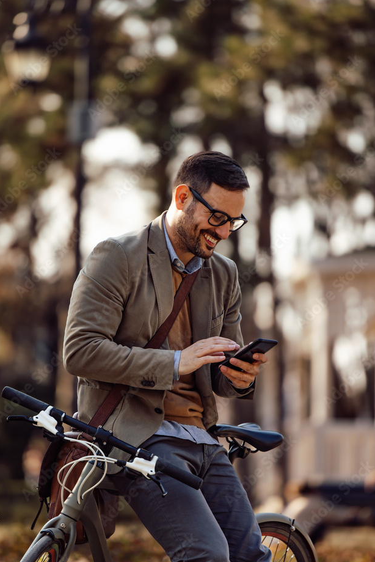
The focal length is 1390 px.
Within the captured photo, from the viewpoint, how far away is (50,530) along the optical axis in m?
4.96

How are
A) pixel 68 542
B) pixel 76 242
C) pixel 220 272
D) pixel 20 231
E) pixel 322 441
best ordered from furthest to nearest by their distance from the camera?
1. pixel 20 231
2. pixel 322 441
3. pixel 76 242
4. pixel 220 272
5. pixel 68 542

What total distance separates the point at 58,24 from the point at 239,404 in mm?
10128

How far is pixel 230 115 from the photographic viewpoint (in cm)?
2705

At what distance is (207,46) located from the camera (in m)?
27.8

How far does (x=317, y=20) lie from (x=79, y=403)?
2150cm

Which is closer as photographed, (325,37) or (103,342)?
(103,342)

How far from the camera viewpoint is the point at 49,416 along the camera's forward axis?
200 inches

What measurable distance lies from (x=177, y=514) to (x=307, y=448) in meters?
20.9

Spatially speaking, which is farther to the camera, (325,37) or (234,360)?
(325,37)

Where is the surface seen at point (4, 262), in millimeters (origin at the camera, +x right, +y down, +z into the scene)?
(-4038, -411, 30691)

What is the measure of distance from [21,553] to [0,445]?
18098 millimetres

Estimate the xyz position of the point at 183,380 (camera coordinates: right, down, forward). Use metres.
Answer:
(-0.02, 0.42, 5.85)

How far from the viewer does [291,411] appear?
73.7 metres

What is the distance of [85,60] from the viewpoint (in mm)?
17237

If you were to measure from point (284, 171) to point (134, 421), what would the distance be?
83.7 ft

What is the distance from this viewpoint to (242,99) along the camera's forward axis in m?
27.8

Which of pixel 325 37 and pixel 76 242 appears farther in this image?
pixel 325 37

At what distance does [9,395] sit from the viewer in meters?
5.21

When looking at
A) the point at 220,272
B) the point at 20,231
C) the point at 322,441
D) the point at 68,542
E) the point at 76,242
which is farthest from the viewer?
the point at 20,231

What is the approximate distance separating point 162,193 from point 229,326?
21534mm

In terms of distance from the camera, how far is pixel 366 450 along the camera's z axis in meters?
24.9

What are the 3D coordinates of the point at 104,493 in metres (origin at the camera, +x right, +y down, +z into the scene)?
(-0.33, 0.86, 5.61)
